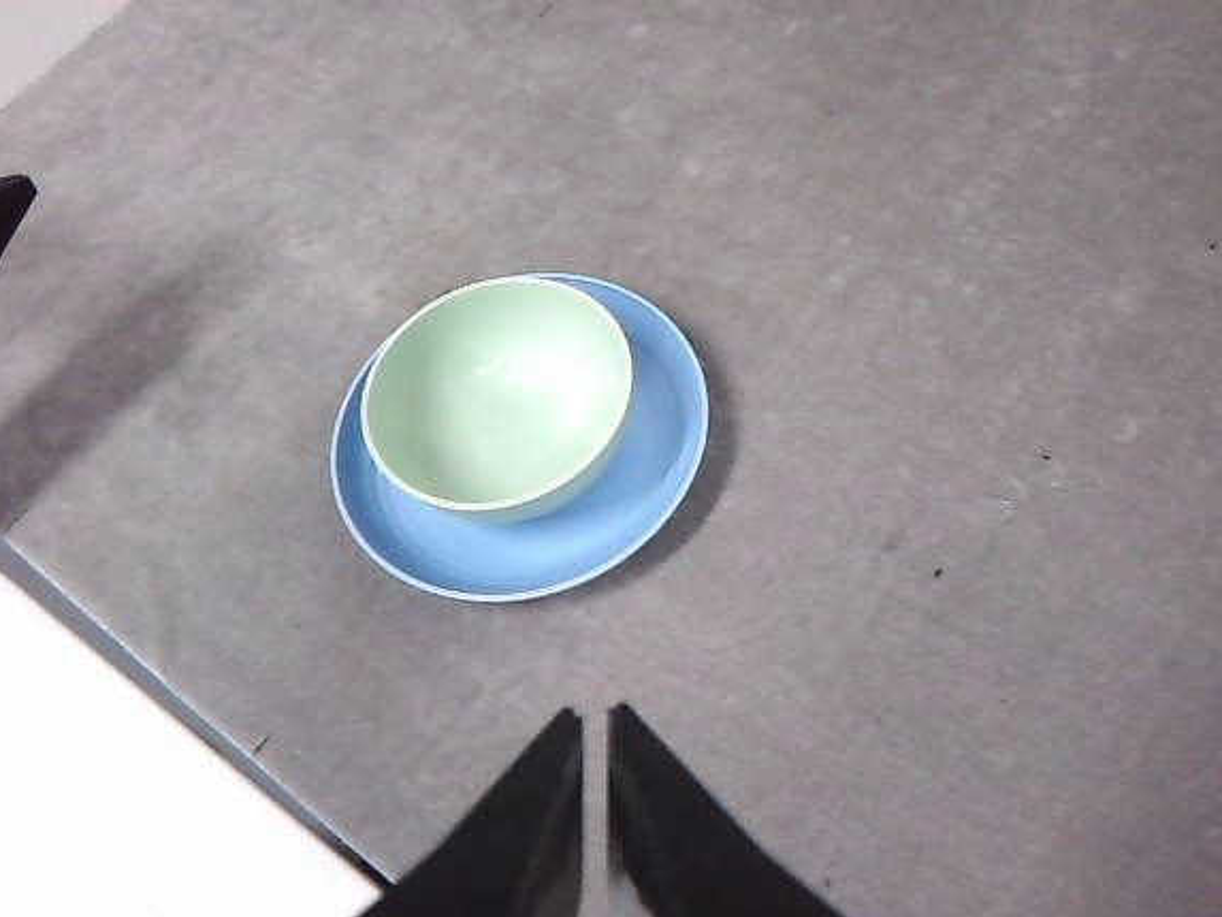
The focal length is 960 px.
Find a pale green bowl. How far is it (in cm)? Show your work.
Position in the image: (495, 404)
Endpoints: (458, 511), (535, 280)
Apparent span = √((535 - 458)² + (511 - 280)²) = 243 px
Actual span ≈ 12.6 cm
Distance = focal length × actual span / apparent span = 960 × 12.6 / 243 = 49.8 cm
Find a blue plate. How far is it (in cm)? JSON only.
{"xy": [453, 555], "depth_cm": 48.7}
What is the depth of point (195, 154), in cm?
68.0
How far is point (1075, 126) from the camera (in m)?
0.559
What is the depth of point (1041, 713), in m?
0.412
